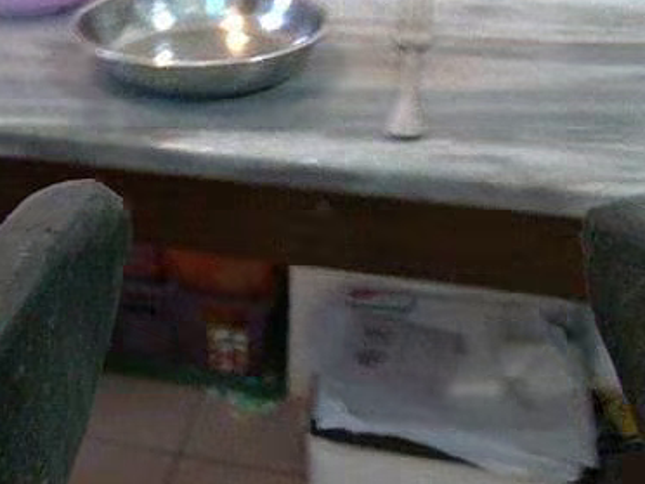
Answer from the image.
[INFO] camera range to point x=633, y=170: 13.1 inches.
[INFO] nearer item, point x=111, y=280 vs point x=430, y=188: Point x=111, y=280.
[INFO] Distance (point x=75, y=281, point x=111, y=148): 11.0 inches.
